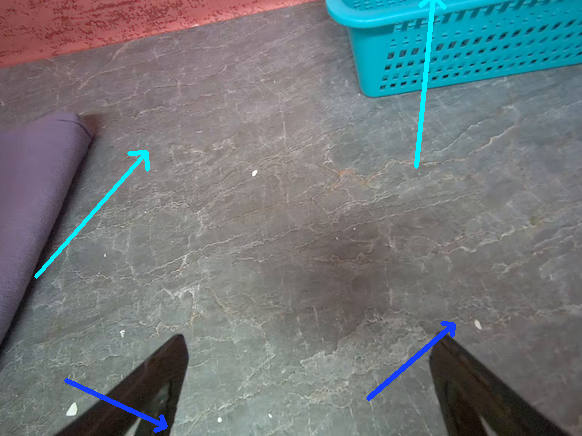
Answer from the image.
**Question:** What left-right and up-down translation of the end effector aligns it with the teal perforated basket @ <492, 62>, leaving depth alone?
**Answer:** right 0.18 m, then up 0.10 m

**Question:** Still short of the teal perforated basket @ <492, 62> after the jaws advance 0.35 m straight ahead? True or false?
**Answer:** false

